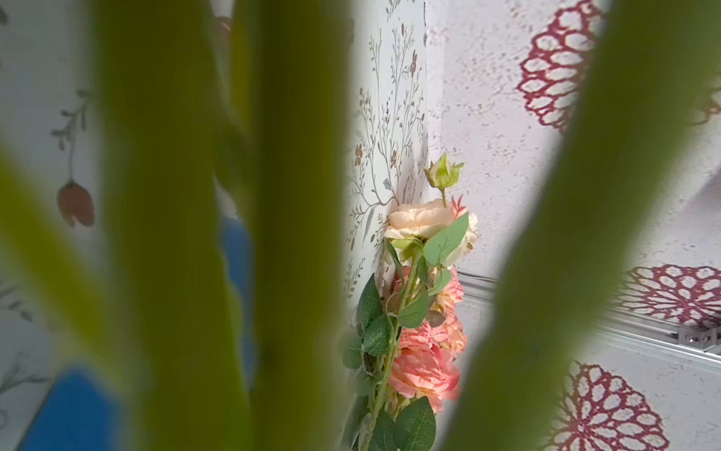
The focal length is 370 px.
Camera-wise, the spot at x=620, y=420 or the spot at x=12, y=25, which is closer? Format: JSON
Answer:
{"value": "spot at x=12, y=25"}
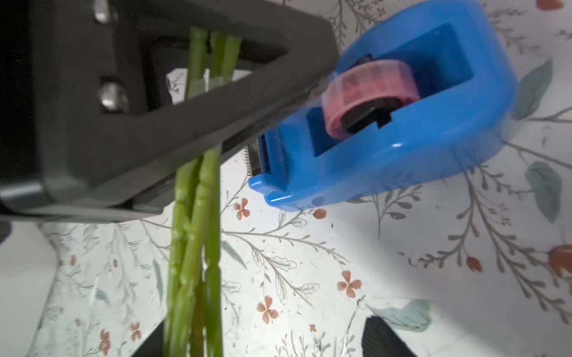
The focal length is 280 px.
Camera-wise, the spot at x=201, y=101 or the spot at x=77, y=283, which is closer? Format: JSON
Answer:
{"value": "spot at x=201, y=101"}
